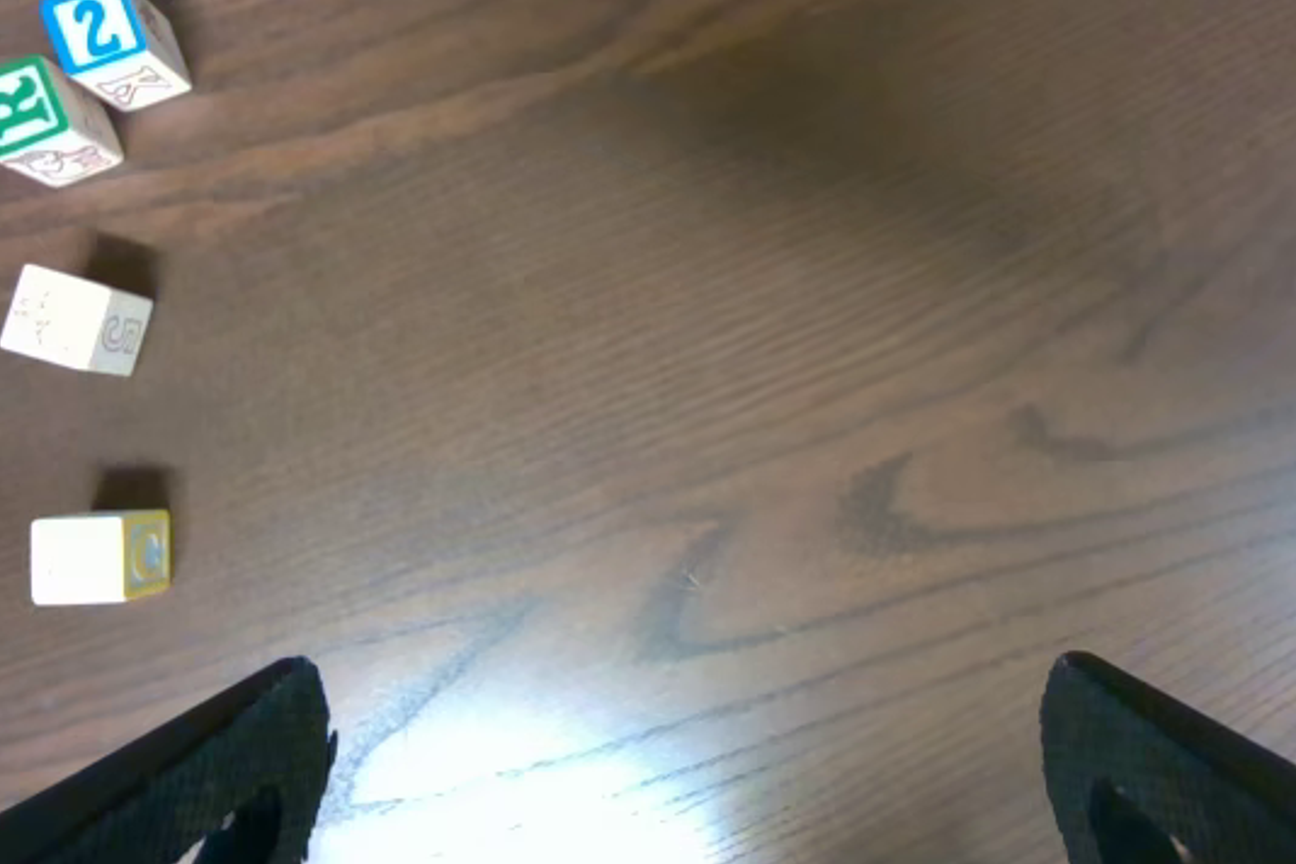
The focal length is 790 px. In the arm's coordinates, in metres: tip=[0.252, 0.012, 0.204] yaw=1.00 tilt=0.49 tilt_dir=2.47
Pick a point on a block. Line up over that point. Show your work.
Block: at (40, 124)
Where the gripper would land: (643, 550)
Offset right in the image ≈ -0.213 m
Offset up in the image ≈ 0.151 m
Image right, in the arm's axes = (cos(yaw), sin(yaw)) = (cos(1.00), sin(1.00)) = (0.540, 0.841)
Image up, in the arm's axes = (-sin(yaw), cos(yaw)) = (-0.841, 0.540)
Move = offset right * image right + offset up * image up = -0.213 * (0.540, 0.841) + 0.151 * (-0.841, 0.540) = (-0.242, -0.098) m
New position = tip + move = (0.252, 0.012) + (-0.242, -0.098) = (0.010, -0.086) m
Distance to move = sqrt((-0.242)^2 + (-0.098)^2) = 0.261 m
Already lined up (within 0.02 m)? 0.261 >= 0.02, so no
